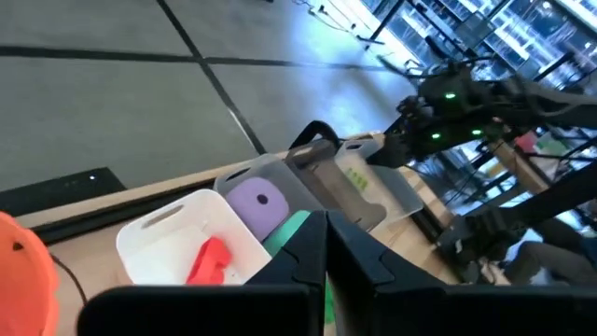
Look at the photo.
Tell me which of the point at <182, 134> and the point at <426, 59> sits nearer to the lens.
The point at <182, 134>.
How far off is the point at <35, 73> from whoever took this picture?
~1.44 m.
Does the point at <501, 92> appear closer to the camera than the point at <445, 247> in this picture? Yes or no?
Yes.
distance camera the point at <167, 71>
~1.94 m.
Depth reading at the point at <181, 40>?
~2.21 m.
